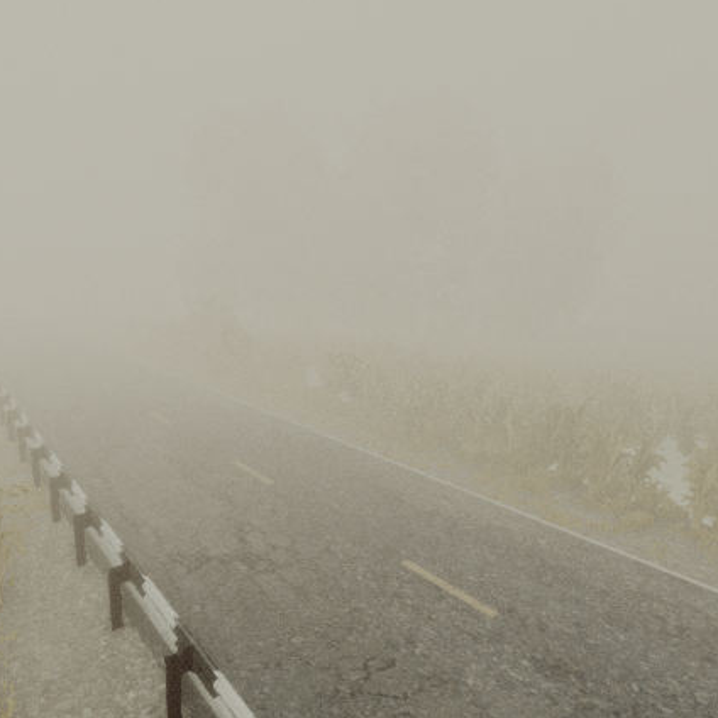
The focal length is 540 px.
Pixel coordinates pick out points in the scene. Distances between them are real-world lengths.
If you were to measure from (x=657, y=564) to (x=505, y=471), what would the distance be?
4805 millimetres

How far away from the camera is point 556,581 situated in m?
8.08

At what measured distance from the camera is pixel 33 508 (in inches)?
398

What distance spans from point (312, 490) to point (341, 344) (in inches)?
788

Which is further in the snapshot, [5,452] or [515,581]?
[5,452]

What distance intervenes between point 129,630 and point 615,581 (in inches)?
282

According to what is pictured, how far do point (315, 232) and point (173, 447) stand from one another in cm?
3366

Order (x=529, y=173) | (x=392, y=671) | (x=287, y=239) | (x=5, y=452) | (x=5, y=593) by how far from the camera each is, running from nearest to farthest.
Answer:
1. (x=392, y=671)
2. (x=5, y=593)
3. (x=5, y=452)
4. (x=287, y=239)
5. (x=529, y=173)

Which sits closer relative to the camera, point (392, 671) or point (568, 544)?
point (392, 671)

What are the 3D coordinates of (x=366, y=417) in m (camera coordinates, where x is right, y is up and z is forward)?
(0.25, -2.15, 19.28)

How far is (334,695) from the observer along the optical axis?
5.53 metres

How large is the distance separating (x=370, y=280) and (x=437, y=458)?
2947 cm

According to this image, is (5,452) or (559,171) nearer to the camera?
(5,452)

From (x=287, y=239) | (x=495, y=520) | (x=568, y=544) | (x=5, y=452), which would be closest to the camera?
(x=568, y=544)

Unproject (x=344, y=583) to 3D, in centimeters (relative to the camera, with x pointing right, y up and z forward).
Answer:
(-22, -332, 769)

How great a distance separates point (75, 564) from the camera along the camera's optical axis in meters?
8.25

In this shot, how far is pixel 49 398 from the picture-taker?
61.6ft

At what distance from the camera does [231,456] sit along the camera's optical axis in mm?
13228

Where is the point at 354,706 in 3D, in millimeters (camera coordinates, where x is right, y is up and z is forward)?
(-45, -3671, 5382)

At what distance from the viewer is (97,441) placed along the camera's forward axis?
46.3 ft

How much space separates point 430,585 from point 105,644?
4465mm
